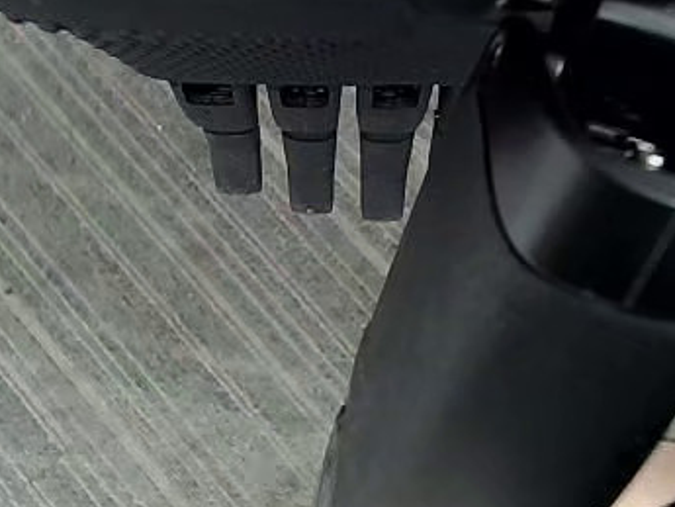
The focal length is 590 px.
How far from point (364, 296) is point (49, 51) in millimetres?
385

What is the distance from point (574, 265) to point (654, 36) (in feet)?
0.08

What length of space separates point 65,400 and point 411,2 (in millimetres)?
594

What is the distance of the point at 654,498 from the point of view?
7.1cm

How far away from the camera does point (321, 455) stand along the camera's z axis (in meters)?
0.56

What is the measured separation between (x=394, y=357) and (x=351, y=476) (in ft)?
0.09

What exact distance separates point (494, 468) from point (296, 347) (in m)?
0.49

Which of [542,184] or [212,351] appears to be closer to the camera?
[542,184]

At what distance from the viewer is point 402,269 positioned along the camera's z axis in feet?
0.26

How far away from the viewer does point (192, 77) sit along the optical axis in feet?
0.30

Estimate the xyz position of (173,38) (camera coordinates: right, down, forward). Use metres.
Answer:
(-0.021, -0.027, 0.073)

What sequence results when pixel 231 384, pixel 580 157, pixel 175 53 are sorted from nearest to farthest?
pixel 580 157 → pixel 175 53 → pixel 231 384

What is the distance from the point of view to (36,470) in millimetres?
574

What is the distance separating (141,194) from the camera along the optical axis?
57.0cm

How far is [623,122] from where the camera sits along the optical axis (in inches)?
2.40

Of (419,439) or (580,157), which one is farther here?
(419,439)

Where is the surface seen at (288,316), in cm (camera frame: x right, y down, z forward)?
(-4.5, 5.7, 56.3)

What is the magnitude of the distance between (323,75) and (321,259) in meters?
0.48

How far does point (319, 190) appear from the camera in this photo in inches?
6.66

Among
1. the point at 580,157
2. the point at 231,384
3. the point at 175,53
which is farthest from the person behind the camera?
the point at 231,384

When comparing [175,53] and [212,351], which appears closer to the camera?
[175,53]

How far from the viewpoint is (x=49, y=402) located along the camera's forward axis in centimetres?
57.4

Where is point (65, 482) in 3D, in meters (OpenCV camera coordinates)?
(-0.244, 0.203, 0.574)
